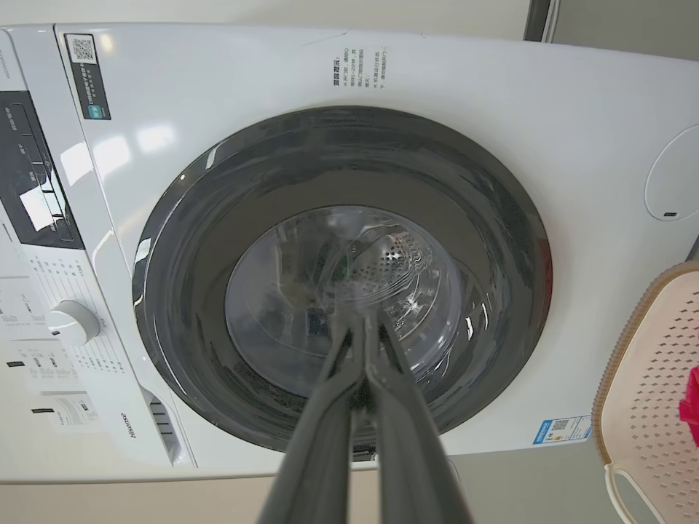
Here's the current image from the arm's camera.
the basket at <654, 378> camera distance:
37.7 cm.
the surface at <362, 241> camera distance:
42.8 cm.
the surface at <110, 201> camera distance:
35.9 cm.
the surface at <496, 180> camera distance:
31.7 cm.
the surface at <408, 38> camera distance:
28.2 cm.
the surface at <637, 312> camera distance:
36.2 cm.
